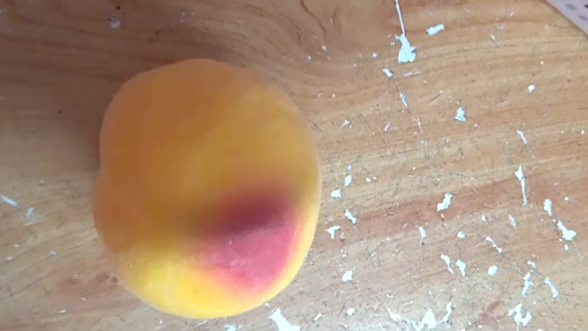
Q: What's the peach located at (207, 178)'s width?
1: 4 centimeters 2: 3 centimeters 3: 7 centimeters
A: 3
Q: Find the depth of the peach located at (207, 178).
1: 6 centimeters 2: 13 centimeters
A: 2
